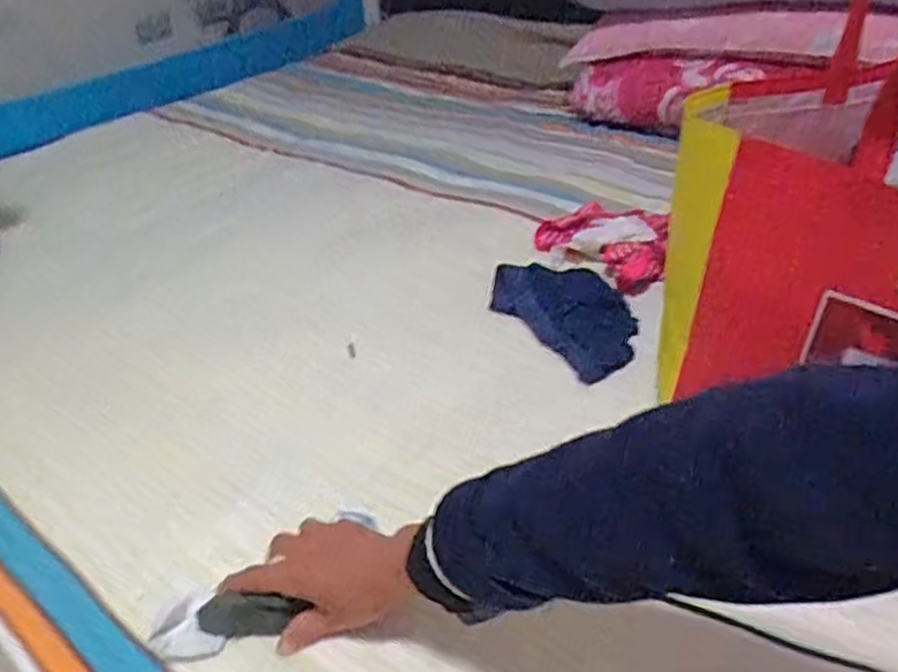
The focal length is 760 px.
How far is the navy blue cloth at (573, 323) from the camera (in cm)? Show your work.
Edge pixels: (502, 263), (628, 363)
Physical size ≈ 18.5 cm
Size in the image = √((628 - 502)² + (363 - 263)²) = 161 px
Distance = focal length · physical size / size in the image = 760 · 18.5 / 161 = 87.3 cm
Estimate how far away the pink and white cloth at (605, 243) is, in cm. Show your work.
Edge pixels: (534, 235), (666, 257)
Physical size ≈ 17.1 cm
Size in the image = √((666 - 534)² + (257 - 235)²) = 134 px
Distance = focal length · physical size / size in the image = 760 · 17.1 / 134 = 97.0 cm
